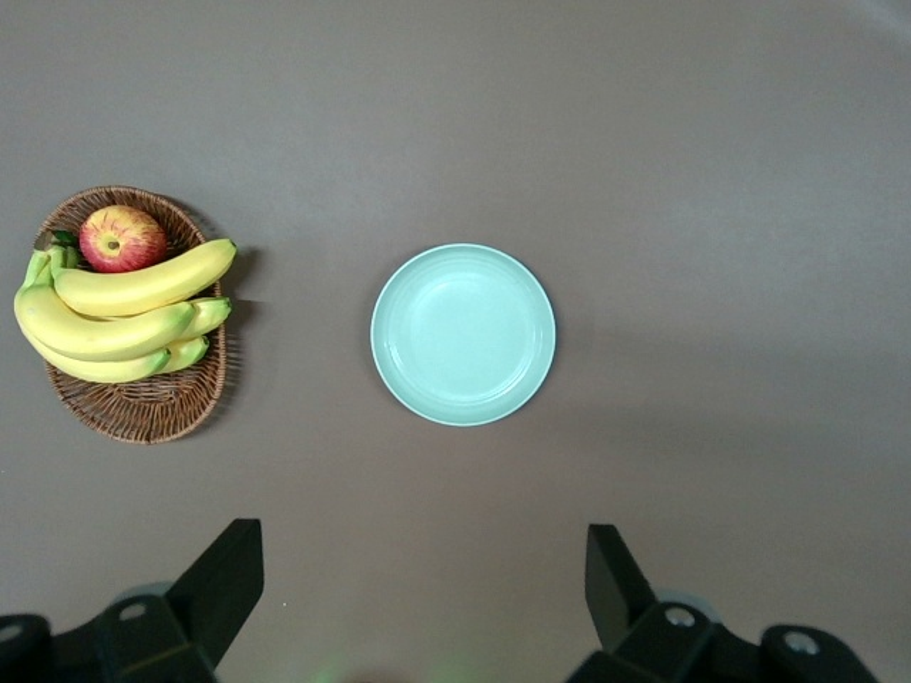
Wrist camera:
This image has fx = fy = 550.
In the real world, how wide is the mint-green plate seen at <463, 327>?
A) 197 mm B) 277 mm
A
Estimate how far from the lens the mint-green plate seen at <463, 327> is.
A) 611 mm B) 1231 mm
A
